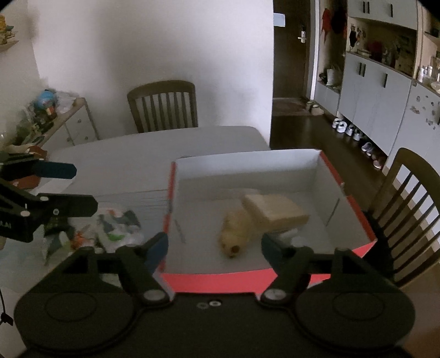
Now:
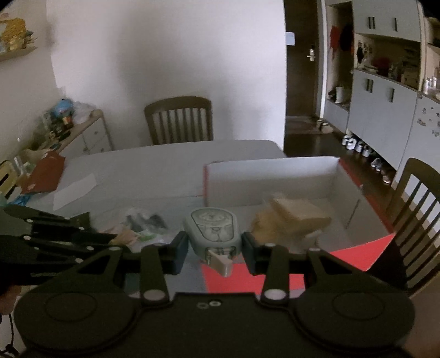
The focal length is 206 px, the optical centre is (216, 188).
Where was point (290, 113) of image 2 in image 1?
[279, 94]
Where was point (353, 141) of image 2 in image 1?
[344, 124]
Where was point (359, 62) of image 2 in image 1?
[352, 45]
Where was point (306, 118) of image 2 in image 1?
[296, 99]
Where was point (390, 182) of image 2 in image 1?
[380, 167]
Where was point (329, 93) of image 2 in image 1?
[320, 75]
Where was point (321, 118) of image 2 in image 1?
[311, 100]
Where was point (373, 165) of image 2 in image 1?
[363, 149]
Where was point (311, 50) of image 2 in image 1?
[302, 32]
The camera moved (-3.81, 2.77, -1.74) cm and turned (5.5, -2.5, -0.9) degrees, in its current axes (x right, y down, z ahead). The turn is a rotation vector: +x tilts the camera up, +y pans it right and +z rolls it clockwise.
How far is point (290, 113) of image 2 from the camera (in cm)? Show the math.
Match in image 1: (279, 94)
Lens distortion: too large to triangulate
Estimated depth ≈ 283.3 cm
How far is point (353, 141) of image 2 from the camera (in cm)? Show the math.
Match in image 1: (344, 124)
Lens distortion: too large to triangulate
Estimated depth ≈ 202.2 cm
